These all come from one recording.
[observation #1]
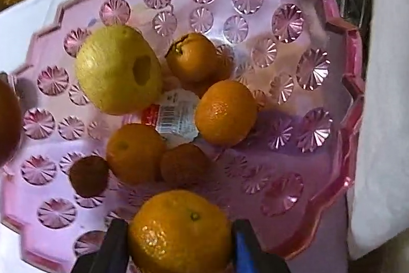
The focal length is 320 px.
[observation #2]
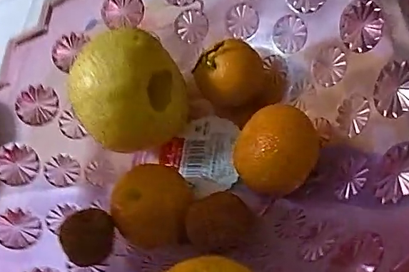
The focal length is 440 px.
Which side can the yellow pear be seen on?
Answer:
left
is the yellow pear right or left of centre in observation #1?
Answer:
left
